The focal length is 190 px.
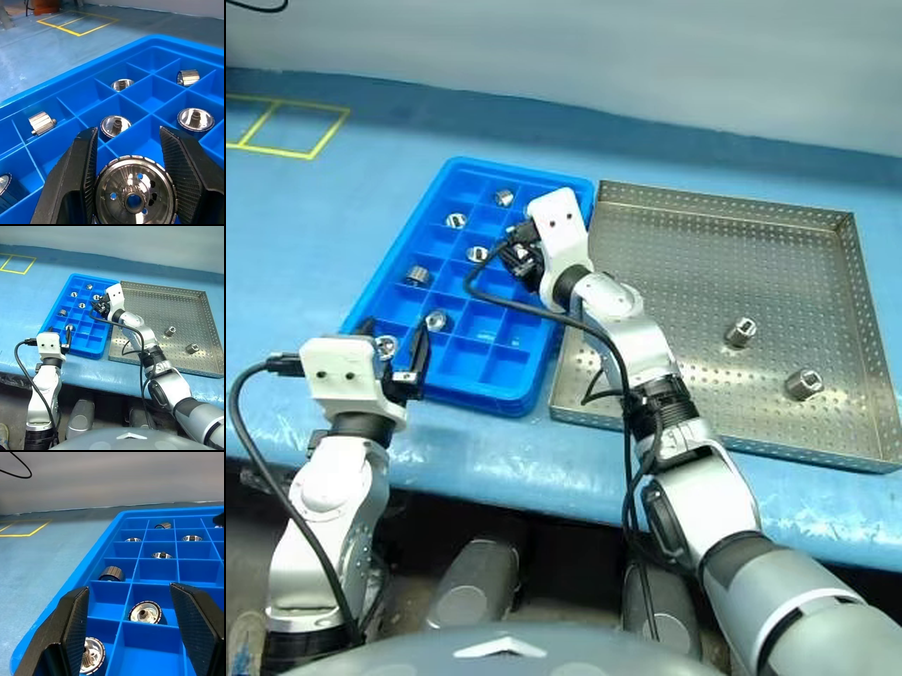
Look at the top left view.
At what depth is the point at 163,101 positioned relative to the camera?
239 millimetres

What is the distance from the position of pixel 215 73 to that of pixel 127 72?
112 millimetres

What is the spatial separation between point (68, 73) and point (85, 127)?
0.264ft

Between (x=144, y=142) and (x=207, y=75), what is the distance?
0.106 m

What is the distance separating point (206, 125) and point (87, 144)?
0.473ft

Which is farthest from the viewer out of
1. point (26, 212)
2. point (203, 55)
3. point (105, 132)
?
point (203, 55)

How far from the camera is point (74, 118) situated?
198 millimetres

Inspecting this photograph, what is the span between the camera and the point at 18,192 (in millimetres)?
160

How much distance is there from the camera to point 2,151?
0.208m

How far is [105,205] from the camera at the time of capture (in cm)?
7.5

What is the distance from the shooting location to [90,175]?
7.0cm

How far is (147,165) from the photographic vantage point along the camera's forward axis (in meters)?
0.080

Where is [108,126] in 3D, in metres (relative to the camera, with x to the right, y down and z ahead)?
(-0.004, 0.015, 0.199)

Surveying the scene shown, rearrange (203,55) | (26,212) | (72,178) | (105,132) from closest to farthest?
1. (72,178)
2. (26,212)
3. (105,132)
4. (203,55)

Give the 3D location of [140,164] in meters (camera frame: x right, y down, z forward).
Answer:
(0.012, 0.022, 0.081)

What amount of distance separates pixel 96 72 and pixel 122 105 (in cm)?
6.5

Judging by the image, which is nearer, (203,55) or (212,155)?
(212,155)

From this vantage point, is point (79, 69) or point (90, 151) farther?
point (79, 69)

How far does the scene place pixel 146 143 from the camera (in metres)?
0.199

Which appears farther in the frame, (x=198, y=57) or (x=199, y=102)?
(x=198, y=57)

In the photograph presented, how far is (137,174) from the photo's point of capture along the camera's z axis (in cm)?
7.9

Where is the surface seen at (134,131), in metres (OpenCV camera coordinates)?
(0.021, 0.018, 0.181)

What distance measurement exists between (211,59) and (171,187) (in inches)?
7.70
